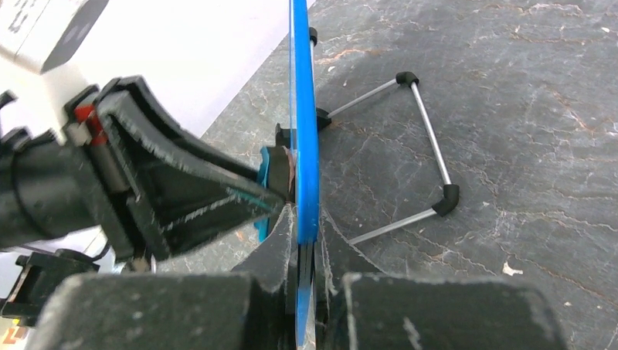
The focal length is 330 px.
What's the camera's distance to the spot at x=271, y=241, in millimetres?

about 98 millimetres

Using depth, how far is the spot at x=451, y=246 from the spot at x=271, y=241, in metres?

about 0.172 metres

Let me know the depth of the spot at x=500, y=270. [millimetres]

about 202 millimetres

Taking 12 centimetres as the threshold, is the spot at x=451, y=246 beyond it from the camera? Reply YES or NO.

YES

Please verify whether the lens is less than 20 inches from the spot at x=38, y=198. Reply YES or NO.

YES

